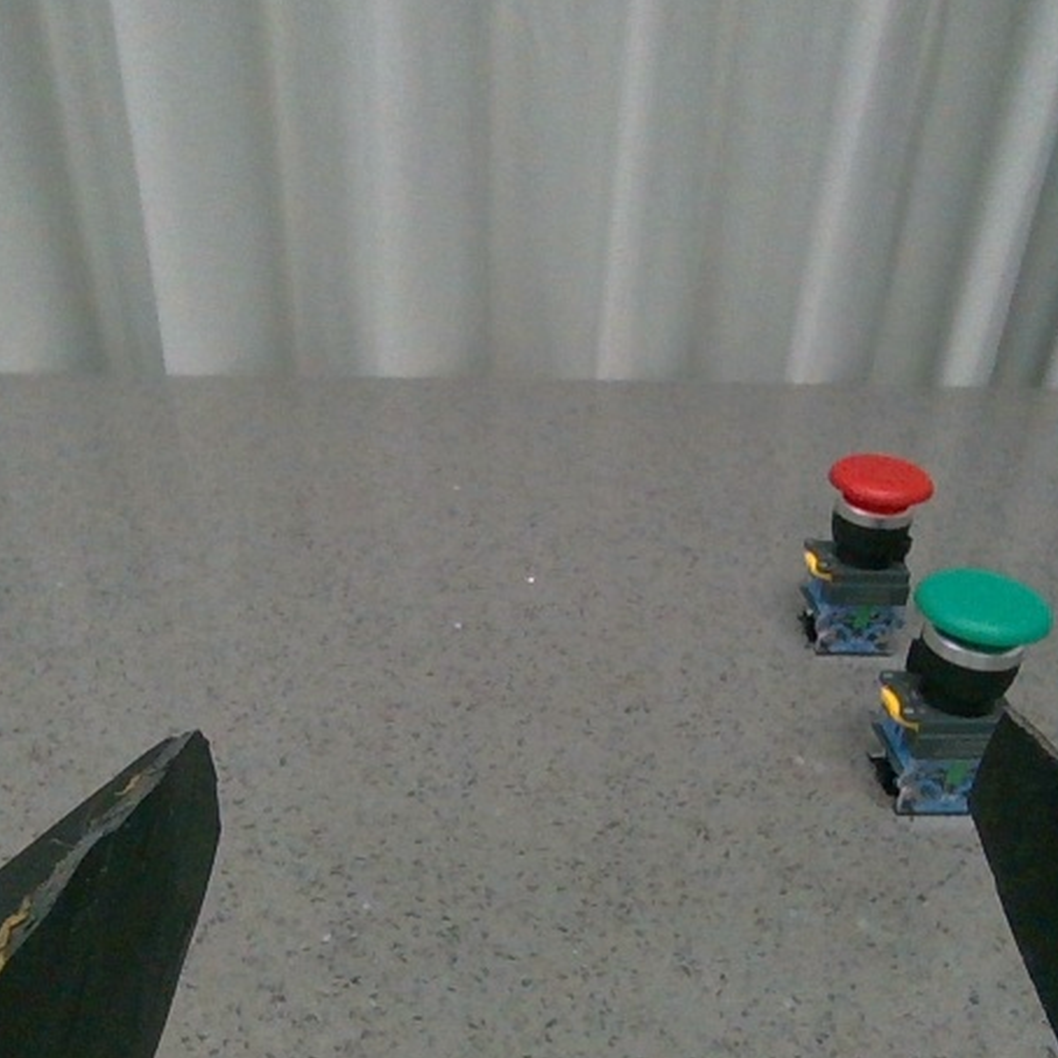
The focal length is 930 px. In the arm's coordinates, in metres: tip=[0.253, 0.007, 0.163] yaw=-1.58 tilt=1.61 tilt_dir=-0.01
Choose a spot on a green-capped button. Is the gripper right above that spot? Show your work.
Green-capped button: at (963, 683)
Where the gripper would land: below the picture
Offset right in the picture ≈ 0.133 m
Offset up in the picture ≈ 0.148 m
Picture right, in the arm's axes = (cos(yaw), sin(yaw)) = (cos(-1.58), sin(-1.58)) = (-0.009, -1.000)
Picture up, in the arm's axes = (-sin(yaw), cos(yaw)) = (1.000, -0.009)
Move = offset right * picture right + offset up * picture up = 0.133 * (-0.009, -1.000) + 0.148 * (1.000, -0.009) = (0.147, -0.134) m
Target = tip + move = (0.253, 0.007) + (0.147, -0.134) = (0.400, -0.127) m
Length of the move = sqrt(0.147^2 + (-0.134)^2) = 0.199 m
Lined up (within 0.02 m)? 0.199 >= 0.02, so no
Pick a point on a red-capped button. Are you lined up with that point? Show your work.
Red-capped button: at (868, 551)
Where the gripper would land: below the picture
Offset right in the picture ≈ 0.137 m
Offset up in the picture ≈ 0.241 m
Picture right, in the arm's axes = (cos(yaw), sin(yaw)) = (cos(-1.58), sin(-1.58)) = (-0.009, -1.000)
Picture up, in the arm's axes = (-sin(yaw), cos(yaw)) = (1.000, -0.009)
Move = offset right * picture right + offset up * picture up = 0.137 * (-0.009, -1.000) + 0.241 * (1.000, -0.009) = (0.240, -0.139) m
Target = tip + move = (0.253, 0.007) + (0.240, -0.139) = (0.493, -0.132) m
Length of the move = sqrt(0.240^2 + (-0.139)^2) = 0.277 m
Lined up (within 0.02 m)? 0.277 >= 0.02, so no
